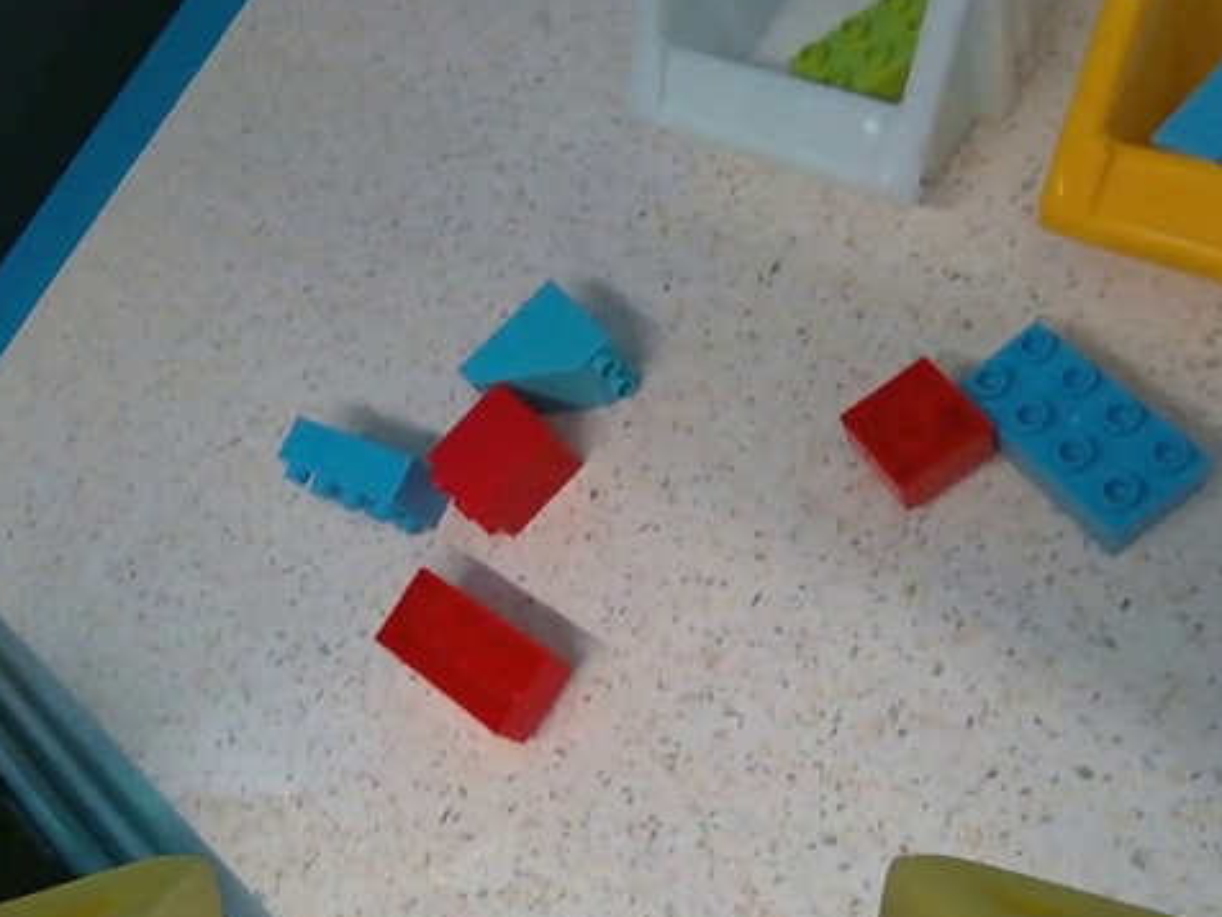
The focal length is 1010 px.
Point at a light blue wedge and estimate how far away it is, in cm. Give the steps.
Position in the image: (548, 350)
Edges: (505, 321), (590, 407)
Apparent span = √((590 - 505)² + (407 - 321)²) = 121 px
True span ≈ 4.4 cm
Distance from the camera = focal length · true span / apparent span = 1010 · 4.4 / 121 = 36.7 cm
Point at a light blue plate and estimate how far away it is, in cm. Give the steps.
Position in the image: (1084, 432)
Edges: (999, 352), (1169, 512)
Apparent span = √((1169 - 999)² + (512 - 352)²) = 233 px
True span ≈ 6.5 cm
Distance from the camera = focal length · true span / apparent span = 1010 · 6.5 / 233 = 28.2 cm
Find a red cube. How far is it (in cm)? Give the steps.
Position in the image: (501, 458)
Edges: (458, 507), (545, 420)
Apparent span = √((545 - 458)² + (507 - 420)²) = 123 px
True span ≈ 4.3 cm
Distance from the camera = focal length · true span / apparent span = 1010 · 4.3 / 123 = 35.3 cm
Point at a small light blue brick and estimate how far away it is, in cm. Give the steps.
Position in the image: (352, 471)
Edges: (283, 441), (445, 506)
Apparent span = √((445 - 283)² + (506 - 441)²) = 175 px
True span ≈ 7.0 cm
Distance from the camera = focal length · true span / apparent span = 1010 · 7.0 / 175 = 40.4 cm
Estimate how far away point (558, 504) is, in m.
0.369
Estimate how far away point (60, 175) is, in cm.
62.4
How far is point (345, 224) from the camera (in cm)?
47.4
